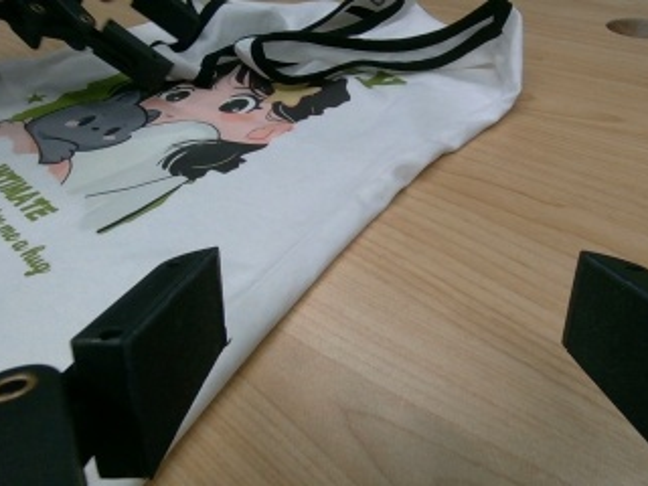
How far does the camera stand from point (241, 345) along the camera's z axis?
0.143 metres

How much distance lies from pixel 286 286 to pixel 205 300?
0.233 ft

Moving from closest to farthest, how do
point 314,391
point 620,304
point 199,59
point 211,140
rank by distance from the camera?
point 620,304
point 314,391
point 211,140
point 199,59

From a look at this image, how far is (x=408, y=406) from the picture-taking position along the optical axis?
0.126 m

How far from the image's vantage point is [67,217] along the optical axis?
20.3 centimetres

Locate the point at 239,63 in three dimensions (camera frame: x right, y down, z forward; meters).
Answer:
(-0.059, -0.127, 0.314)

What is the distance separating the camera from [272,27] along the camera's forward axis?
1.078ft

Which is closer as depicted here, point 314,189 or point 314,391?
point 314,391

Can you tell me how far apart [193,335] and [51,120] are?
0.832ft

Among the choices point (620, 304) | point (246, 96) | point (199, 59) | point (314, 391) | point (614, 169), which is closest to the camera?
point (620, 304)

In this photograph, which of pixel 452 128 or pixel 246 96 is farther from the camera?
pixel 246 96

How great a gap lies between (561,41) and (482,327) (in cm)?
28.5

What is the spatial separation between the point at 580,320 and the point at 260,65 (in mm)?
249

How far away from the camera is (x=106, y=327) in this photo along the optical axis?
6.7 centimetres

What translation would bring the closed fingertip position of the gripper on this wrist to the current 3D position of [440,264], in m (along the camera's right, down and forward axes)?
(0.028, 0.002, 0.054)

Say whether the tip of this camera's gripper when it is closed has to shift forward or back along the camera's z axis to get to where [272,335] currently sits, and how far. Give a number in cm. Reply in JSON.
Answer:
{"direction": "forward", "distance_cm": 3.7}

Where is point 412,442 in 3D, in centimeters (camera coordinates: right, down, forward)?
(2.4, 5.4, 11.8)

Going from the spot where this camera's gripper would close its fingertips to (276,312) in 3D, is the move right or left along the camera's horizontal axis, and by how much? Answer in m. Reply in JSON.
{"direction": "left", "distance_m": 0.033}

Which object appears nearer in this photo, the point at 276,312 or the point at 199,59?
the point at 276,312

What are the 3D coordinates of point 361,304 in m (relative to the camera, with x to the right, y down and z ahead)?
(0.013, 0.022, 0.155)

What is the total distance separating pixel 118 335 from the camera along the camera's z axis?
6.7 cm

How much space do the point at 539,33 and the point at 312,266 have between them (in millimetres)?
300

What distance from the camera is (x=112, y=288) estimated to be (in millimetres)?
169

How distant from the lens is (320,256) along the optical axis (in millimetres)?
170

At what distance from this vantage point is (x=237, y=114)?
264 millimetres

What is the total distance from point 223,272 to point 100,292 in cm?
4.5

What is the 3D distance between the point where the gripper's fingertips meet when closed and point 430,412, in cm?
4.6
